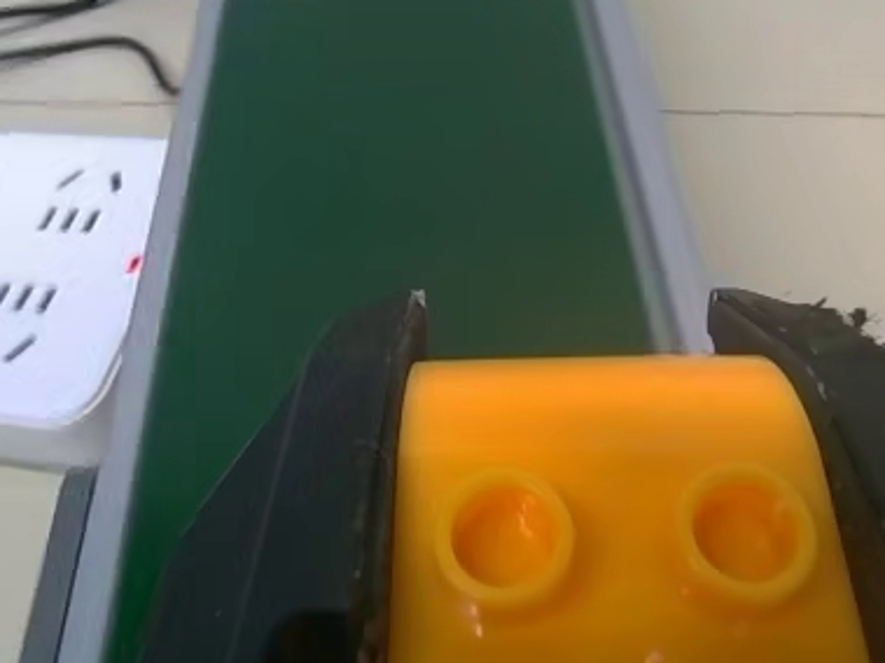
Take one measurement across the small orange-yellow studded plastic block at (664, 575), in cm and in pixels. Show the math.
True size ≈ 3.2 cm
Opposite edges: (398, 575), (846, 575)
Apparent size = 846 - 398 = 448 px
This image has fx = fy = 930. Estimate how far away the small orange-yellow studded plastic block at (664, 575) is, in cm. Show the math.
Depth = focal length * true size / apparent size = 930 * 3.2 / 448 = 6.6 cm
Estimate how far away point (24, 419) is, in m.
0.215
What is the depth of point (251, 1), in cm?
22.7
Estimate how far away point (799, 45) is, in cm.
29.4
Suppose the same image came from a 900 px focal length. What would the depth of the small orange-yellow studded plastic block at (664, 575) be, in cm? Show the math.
Depth = focal length * true size / apparent size = 900 * 3.2 / 448 = 6.4 cm
